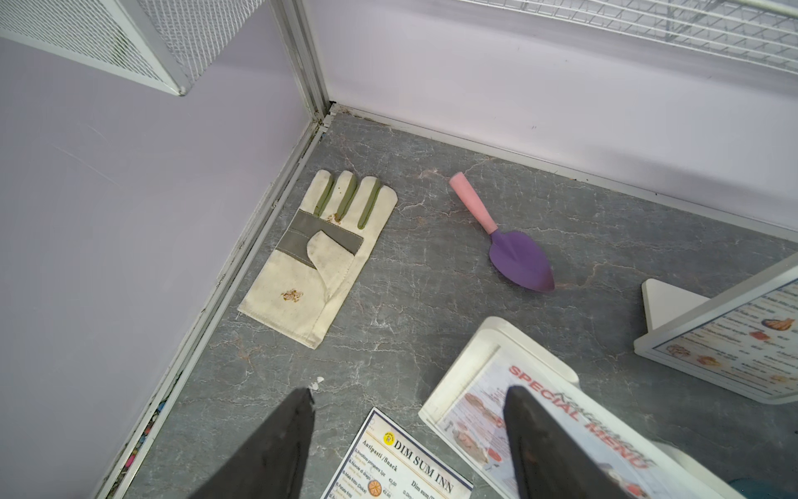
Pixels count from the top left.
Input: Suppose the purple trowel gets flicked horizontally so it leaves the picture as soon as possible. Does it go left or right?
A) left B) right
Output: B
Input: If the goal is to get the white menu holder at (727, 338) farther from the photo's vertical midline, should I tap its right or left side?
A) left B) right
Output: A
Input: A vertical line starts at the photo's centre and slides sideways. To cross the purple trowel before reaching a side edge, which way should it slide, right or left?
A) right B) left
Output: A
